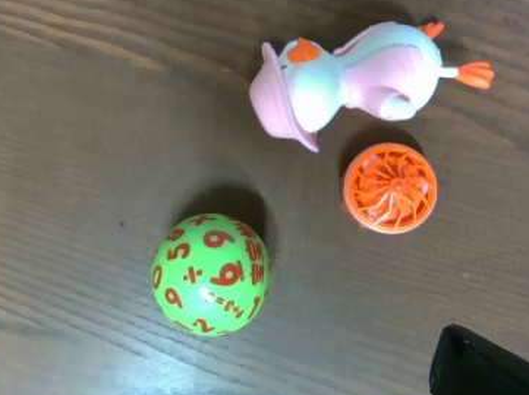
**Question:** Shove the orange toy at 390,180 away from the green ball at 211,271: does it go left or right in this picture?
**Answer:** right

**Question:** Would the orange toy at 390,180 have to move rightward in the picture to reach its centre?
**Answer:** no

